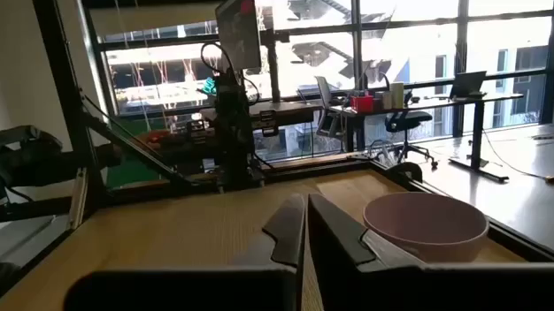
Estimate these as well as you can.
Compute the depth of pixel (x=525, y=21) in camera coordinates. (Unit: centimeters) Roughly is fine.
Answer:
About 347 cm
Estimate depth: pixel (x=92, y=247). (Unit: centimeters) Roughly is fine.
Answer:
About 53 cm
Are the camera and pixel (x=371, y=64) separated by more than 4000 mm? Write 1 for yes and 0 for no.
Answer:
0
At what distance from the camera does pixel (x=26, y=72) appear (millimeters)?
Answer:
About 2390 mm
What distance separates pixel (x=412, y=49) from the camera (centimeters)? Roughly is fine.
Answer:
About 338 cm
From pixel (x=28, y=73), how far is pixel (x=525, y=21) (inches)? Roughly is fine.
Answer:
About 209 in
